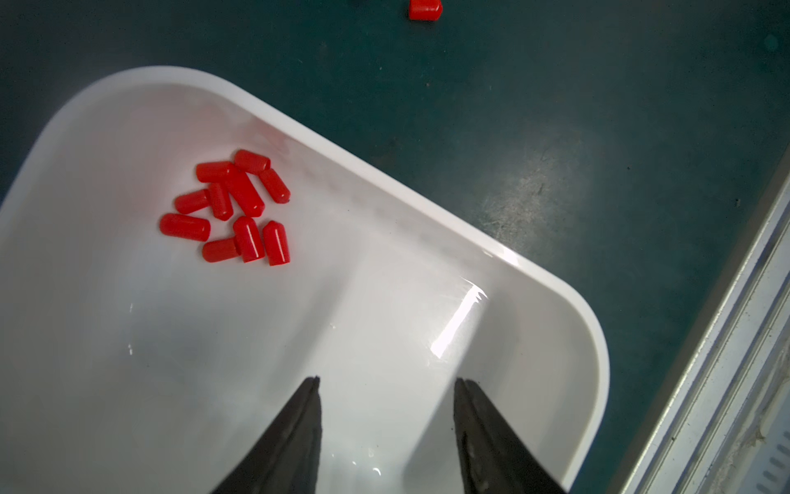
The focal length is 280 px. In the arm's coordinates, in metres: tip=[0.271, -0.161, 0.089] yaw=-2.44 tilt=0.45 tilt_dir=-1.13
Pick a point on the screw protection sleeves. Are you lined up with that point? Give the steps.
Screw protection sleeves: pixel (220, 202)
Spot straight below the gripper: (376, 323)
Gap right in the picture ≈ -0.087 m
Gap up in the picture ≈ 0.069 m
Picture right, in the arm's axes = (cos(yaw), sin(yaw)) = (cos(-2.44), sin(-2.44)) = (-0.764, -0.645)
Picture up, in the arm's axes = (-sin(yaw), cos(yaw)) = (0.645, -0.764)
Move = gap right * picture right + gap up * picture up = -0.087 * (-0.764, -0.645) + 0.069 * (0.645, -0.764) = (0.111, 0.003) m
New position = tip + move = (0.271, -0.161) + (0.111, 0.003) = (0.382, -0.158) m
Distance to move = sqrt(0.111^2 + 0.003^2) = 0.111 m
Lined up (within 0.02 m)? 0.111 >= 0.02, so no
